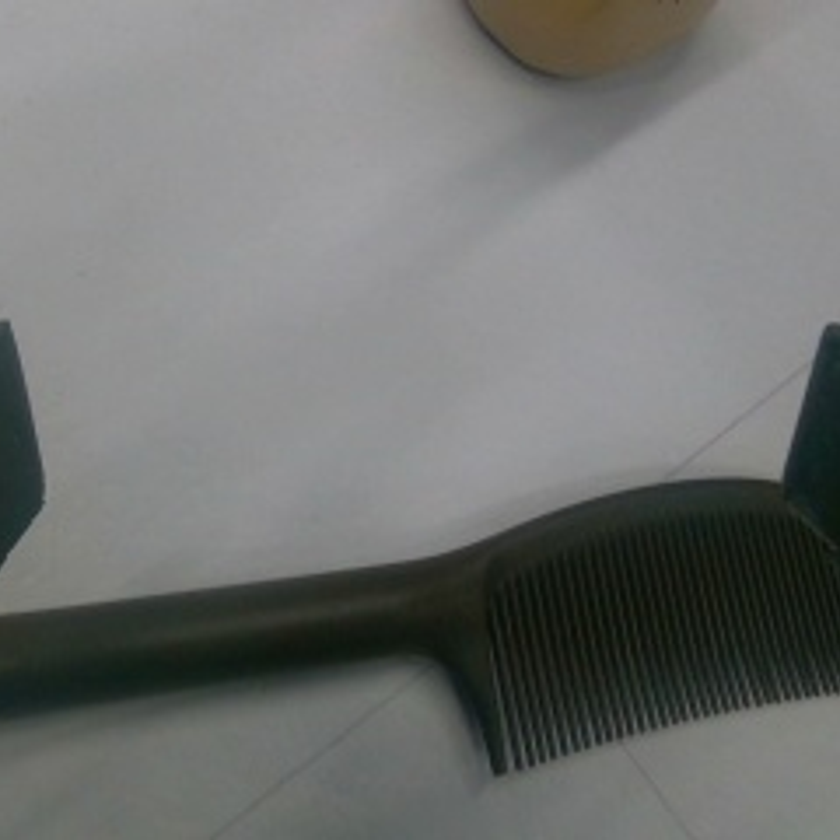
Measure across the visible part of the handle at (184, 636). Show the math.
True span ≈ 1.7 cm
Opposite edges: (179, 597), (191, 683)
Span in pixels = sqrt((191 - 179)^2 + (683 - 597)^2) = 87 px
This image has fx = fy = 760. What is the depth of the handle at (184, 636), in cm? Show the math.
Distance from the camera = focal length * true span / span in pixels = 760 * 1.7 / 87 = 14.9 cm
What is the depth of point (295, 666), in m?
0.150
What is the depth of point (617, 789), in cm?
16.0
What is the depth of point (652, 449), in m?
0.185
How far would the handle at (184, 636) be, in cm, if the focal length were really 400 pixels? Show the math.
Distance from the camera = focal length * true span / span in pixels = 400 * 1.7 / 87 = 7.8 cm
